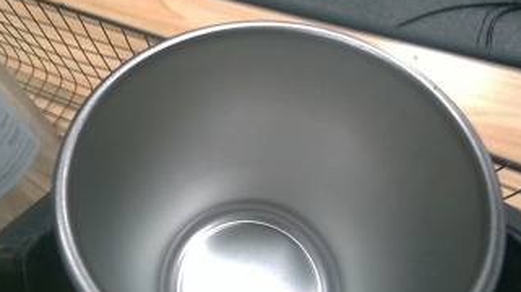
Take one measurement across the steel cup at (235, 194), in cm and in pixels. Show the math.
Real span: about 8.2 cm
Endpoints: (55, 194), (499, 194)
Span in pixels = 499 - 55 = 444 px
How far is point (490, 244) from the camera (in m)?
0.063
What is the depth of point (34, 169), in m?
0.193
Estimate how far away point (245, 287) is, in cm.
10.9
